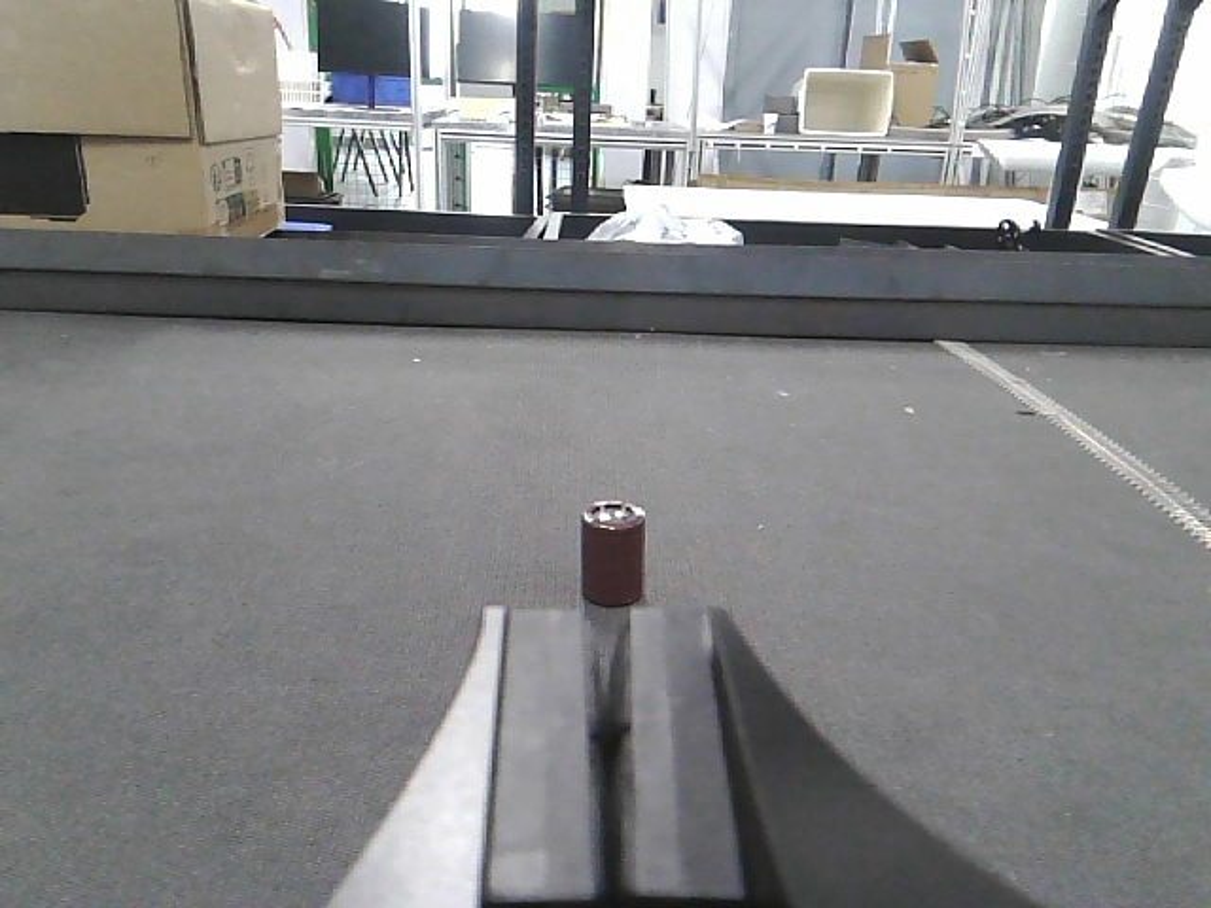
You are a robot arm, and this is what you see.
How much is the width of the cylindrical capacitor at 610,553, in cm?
2.9 cm

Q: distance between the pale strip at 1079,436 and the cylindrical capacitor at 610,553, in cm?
41.9 cm

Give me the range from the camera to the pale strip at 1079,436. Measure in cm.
67.3 cm

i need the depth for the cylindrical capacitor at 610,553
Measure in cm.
43.3 cm

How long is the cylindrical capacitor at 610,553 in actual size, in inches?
1.9 in

